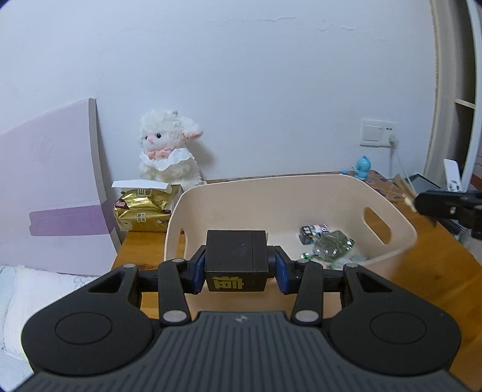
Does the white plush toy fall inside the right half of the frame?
no
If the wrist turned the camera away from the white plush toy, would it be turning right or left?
right
